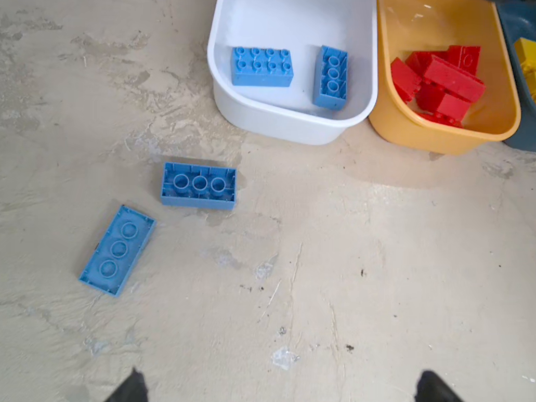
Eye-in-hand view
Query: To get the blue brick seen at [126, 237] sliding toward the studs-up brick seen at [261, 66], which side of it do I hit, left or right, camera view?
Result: left
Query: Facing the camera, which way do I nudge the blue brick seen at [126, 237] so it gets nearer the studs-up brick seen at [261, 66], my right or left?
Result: left
